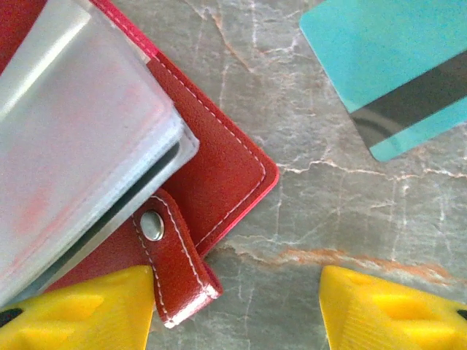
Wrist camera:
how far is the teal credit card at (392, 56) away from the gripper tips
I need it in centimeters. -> 8.6 centimeters
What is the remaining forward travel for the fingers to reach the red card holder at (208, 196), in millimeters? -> 11 millimeters
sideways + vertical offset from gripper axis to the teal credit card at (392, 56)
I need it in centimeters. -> 4.8 centimeters to the right and 6.7 centimeters up
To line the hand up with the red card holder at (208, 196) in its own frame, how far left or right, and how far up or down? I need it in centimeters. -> 0.9 centimeters to the left and 2.5 centimeters up
